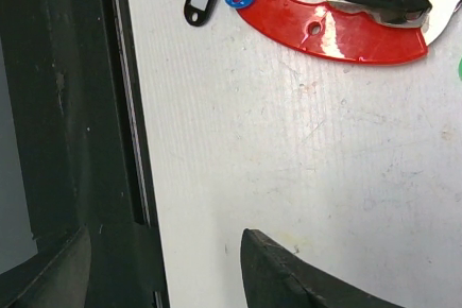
Q1. Which way should the glossy red handle located at (319, 30) slide to get closer to the centre of the photo, left or right?
A1. left

Q2. Would turning the camera right swing it away from or toward the glossy red handle located at (319, 30)?
A2. toward

